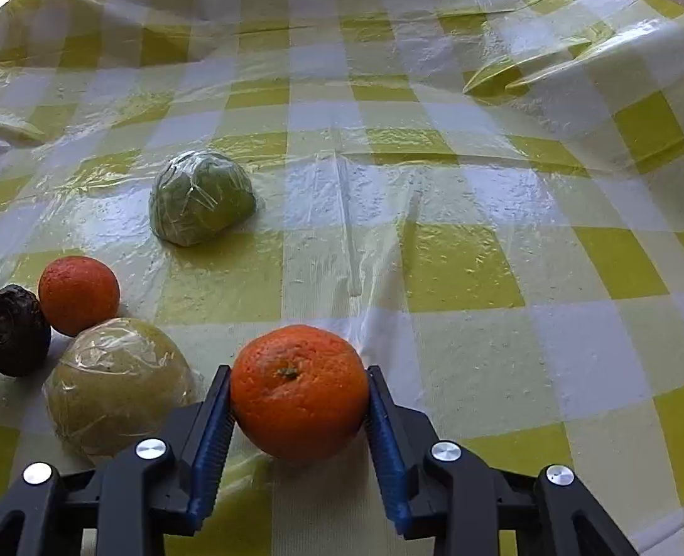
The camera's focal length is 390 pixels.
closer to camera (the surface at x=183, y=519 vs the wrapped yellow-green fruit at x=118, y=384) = surface at x=183, y=519
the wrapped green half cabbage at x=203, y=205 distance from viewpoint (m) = 0.172
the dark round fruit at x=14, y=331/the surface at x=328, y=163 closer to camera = dark round fruit at x=14, y=331
